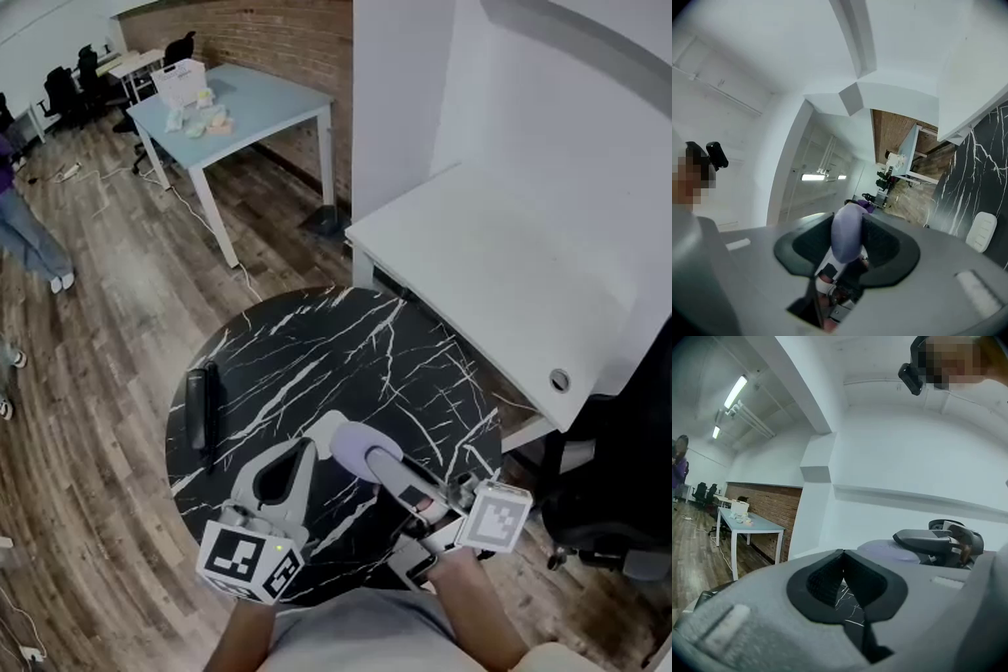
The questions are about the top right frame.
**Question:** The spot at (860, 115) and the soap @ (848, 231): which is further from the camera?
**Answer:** the spot at (860, 115)

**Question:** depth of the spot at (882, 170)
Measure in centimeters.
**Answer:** 484.0 centimeters

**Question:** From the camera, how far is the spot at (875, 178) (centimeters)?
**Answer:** 497.0 centimeters

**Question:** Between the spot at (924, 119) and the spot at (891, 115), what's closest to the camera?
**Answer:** the spot at (924, 119)

